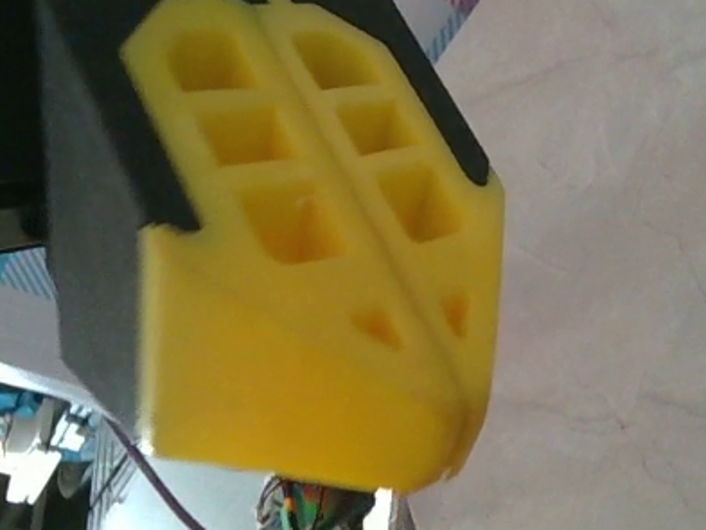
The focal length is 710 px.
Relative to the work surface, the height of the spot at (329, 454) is 254 millimetres.
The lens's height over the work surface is 297 millimetres.
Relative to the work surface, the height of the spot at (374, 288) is 258 millimetres.
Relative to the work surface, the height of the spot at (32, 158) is 291 millimetres.
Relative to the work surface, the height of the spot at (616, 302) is 0 millimetres.
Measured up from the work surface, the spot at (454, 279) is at 248 millimetres.
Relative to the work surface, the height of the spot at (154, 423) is 270 millimetres.
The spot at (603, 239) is 0 millimetres above the work surface.
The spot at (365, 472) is 249 millimetres above the work surface.
